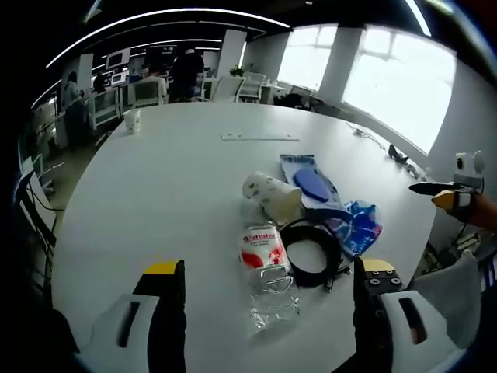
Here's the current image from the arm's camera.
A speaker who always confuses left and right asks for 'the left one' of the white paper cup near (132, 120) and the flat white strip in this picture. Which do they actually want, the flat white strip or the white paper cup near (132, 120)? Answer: the flat white strip
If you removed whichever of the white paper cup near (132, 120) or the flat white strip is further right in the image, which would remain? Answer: the white paper cup
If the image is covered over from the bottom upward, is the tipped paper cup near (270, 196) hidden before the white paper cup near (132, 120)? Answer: yes
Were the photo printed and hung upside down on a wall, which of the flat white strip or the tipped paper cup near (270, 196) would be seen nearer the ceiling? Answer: the tipped paper cup
